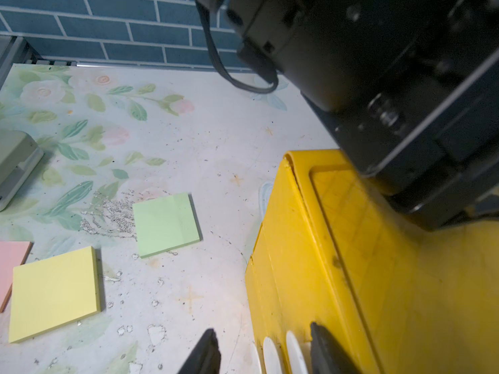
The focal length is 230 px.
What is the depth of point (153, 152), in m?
0.385
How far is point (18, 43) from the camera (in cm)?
45.2
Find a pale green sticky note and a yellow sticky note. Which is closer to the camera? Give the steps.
Pale green sticky note: at (165, 219), depth: about 32.4 cm
Yellow sticky note: at (55, 285), depth: about 26.0 cm
Compare the depths: 26.0 < 32.4
Closer: yellow sticky note
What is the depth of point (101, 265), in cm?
28.7
